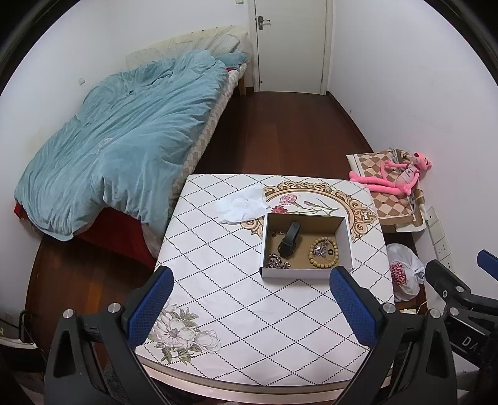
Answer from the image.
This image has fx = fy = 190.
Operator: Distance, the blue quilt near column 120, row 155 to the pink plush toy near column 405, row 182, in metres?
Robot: I get 1.129 metres.
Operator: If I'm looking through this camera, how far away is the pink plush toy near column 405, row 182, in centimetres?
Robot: Maybe 68.6 centimetres.
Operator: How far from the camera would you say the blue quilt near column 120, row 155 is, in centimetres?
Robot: Approximately 41.0 centimetres.
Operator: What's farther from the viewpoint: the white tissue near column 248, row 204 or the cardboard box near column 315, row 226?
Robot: The white tissue, I'd say.
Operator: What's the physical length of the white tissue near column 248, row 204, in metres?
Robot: Around 0.126 metres long.
